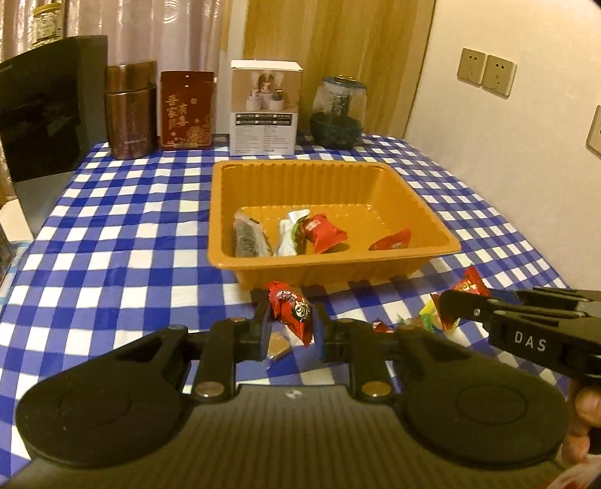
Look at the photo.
The camera sees the spot at pixel (238, 11) at a depth of 54.5 cm.
The camera depth at the spot at pixel (459, 151) is 61.9 cm.
From the camera, the spot at pixel (322, 185) is more distant than the spot at pixel (101, 340) by 21.8 cm.
From the spot at pixel (208, 358) to the spot at pixel (101, 340) it is 21.5 cm.
Measured from the camera, the spot at pixel (428, 319) sits behind the spot at pixel (171, 338) by 19.1 cm.
As far as I can tell, the spot at pixel (208, 358) is 7.3 cm from the camera.
